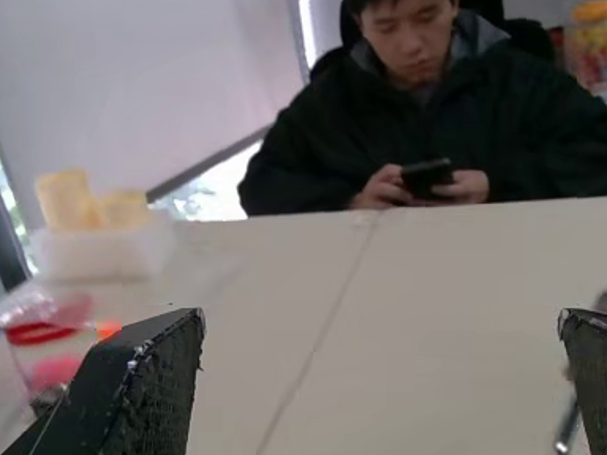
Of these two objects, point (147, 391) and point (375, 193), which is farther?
point (375, 193)

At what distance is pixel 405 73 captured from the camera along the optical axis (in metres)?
1.029

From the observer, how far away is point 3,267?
3.059 ft

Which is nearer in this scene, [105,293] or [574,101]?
[105,293]

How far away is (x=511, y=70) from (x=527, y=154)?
15.1cm

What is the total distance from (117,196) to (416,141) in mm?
528

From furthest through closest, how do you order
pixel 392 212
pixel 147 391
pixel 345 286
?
1. pixel 392 212
2. pixel 345 286
3. pixel 147 391

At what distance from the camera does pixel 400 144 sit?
1012mm

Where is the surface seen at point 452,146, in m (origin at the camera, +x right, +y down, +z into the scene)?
(0.236, -0.127, 0.996)

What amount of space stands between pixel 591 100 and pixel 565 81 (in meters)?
0.054

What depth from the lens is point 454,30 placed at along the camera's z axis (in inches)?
42.11

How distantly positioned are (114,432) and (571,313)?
7.8 centimetres

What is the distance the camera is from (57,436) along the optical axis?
65mm

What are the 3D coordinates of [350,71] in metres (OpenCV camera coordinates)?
(0.080, -0.262, 1.088)

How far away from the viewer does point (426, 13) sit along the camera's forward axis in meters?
0.992

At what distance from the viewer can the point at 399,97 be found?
103.9cm

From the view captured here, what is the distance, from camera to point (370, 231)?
67.6cm

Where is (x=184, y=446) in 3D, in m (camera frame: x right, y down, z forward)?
(-0.017, 0.031, 0.088)

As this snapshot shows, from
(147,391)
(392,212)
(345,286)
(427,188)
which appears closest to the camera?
(147,391)

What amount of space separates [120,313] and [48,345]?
67 mm

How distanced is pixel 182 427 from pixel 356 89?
3.348 feet

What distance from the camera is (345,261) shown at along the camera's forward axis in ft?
2.005
